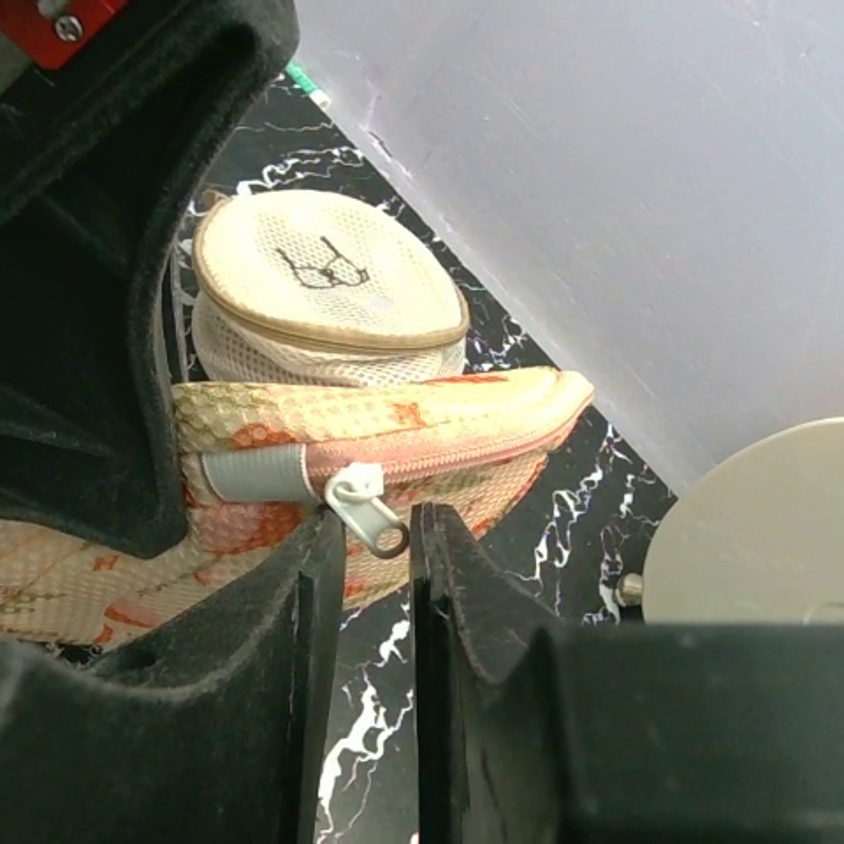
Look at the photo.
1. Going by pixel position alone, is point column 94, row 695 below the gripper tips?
yes
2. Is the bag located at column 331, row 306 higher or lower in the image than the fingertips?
higher
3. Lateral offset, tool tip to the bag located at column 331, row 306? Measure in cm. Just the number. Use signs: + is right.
-3.3
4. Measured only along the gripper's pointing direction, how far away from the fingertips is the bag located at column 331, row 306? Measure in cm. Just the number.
22.1
